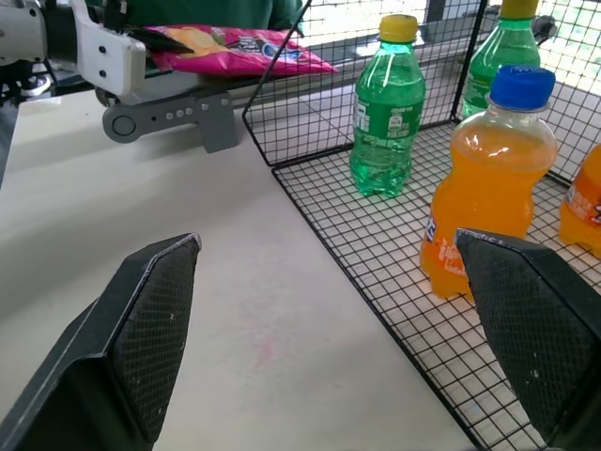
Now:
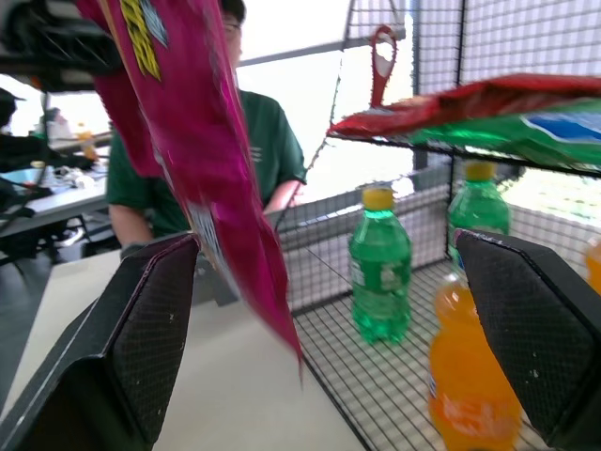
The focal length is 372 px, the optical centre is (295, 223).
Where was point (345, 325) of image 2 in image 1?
[340, 178]
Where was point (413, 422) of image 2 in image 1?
[402, 267]
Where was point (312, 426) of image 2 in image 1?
[303, 265]
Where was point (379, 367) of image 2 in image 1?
[373, 218]
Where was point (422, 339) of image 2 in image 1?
[418, 195]
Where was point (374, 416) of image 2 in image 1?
[364, 260]
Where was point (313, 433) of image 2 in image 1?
[304, 271]
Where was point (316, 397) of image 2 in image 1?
[308, 241]
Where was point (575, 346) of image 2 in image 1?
on the gripper
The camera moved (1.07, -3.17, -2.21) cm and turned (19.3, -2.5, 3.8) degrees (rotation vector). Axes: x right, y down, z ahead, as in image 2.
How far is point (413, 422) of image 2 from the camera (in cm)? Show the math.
Match in image 1: (402, 267)
Lens distortion: small
With the camera's turn undone = (402, 267) rotated by (-19.3, 2.5, -3.8) degrees = (439, 397)
Disparity in x = 439 - 413 = 26 px
Pixels from centre = 439 - 295 = 144 px
Depth = (focal length * move right - pixels from centre * move ahead) / disparity = (372 * 1.07 - 144 * (-2.21)) / 26 = (398.04 - (-318.24)) / 26 = 716.28 / 26 = 27.5 cm
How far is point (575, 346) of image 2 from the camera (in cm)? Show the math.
Match in image 1: it moves with the camera, so can't triangulate
Depth ≈ 6.0 cm
